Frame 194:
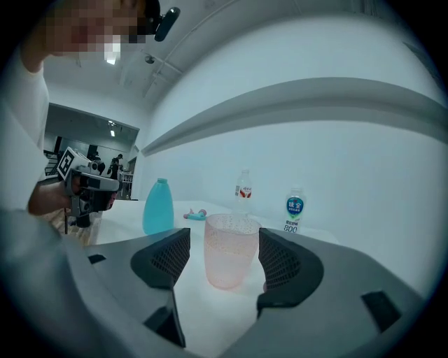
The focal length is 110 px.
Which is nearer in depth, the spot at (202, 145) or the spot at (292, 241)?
Between the spot at (292, 241) and the spot at (202, 145), the nearer to the camera turns out to be the spot at (292, 241).
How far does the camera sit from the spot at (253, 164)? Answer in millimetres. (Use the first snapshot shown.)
The depth of the spot at (253, 164) is 633 millimetres.
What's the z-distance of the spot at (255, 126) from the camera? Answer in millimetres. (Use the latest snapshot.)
The spot at (255, 126) sits 656 millimetres from the camera.
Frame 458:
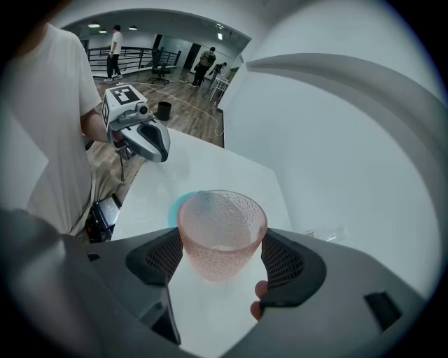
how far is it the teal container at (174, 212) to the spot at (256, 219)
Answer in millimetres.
The actual distance between the teal container at (174, 212) and the spot at (256, 219) is close to 140 millimetres.
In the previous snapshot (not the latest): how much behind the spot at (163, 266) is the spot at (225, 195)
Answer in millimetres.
Relative to the spot at (163, 266), the spot at (225, 195) is further back by 681 millimetres.
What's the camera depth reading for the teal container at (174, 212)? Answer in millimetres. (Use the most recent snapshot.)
Measured from the camera, the teal container at (174, 212) is 170 millimetres away.
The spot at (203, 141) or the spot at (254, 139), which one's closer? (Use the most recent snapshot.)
Between the spot at (254, 139) and the spot at (203, 141), the one closer to the camera is the spot at (203, 141).
